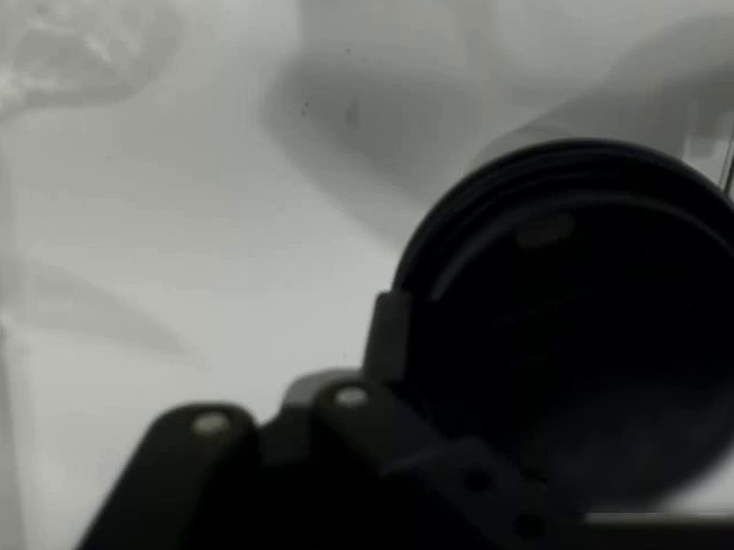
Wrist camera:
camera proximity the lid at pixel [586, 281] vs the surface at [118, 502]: The surface at [118, 502]
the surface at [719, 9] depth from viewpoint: 23 cm
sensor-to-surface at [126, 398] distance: 29 cm
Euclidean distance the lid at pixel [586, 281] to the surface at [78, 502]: 23 cm
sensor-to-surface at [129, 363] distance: 28 cm
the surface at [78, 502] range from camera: 31 cm
